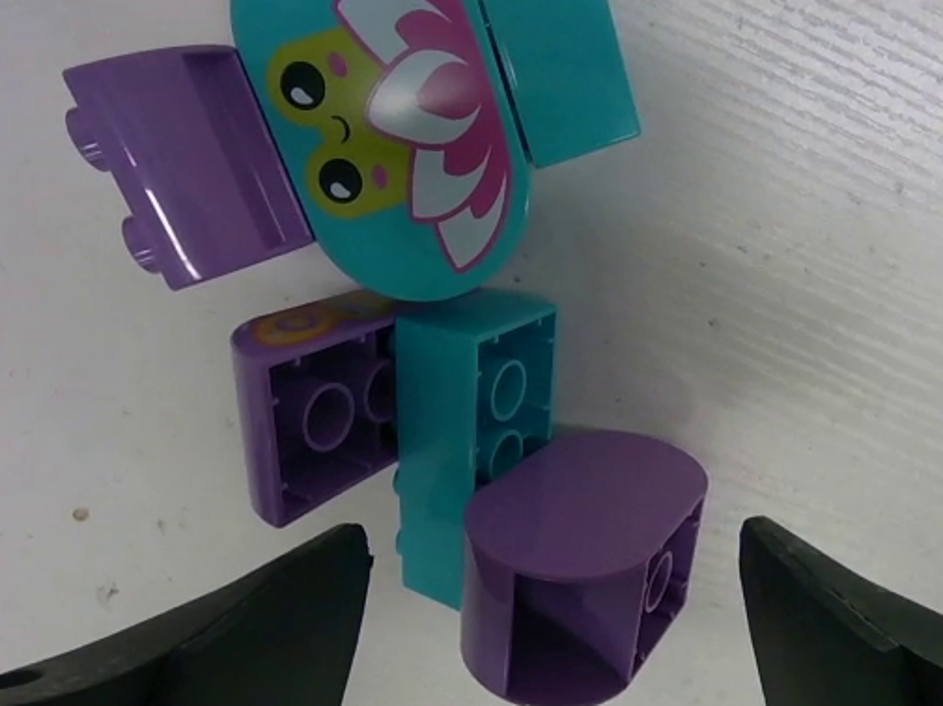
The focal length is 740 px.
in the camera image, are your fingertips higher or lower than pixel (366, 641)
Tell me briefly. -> The fingertips are higher in the camera image.
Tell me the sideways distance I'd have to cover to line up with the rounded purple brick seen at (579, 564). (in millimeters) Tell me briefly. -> That's 5 millimetres right.
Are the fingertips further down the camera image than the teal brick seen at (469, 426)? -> Yes.
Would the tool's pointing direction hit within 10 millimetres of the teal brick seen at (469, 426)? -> no
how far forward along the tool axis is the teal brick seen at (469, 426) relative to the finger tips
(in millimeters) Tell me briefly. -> 13 millimetres in the pointing direction.
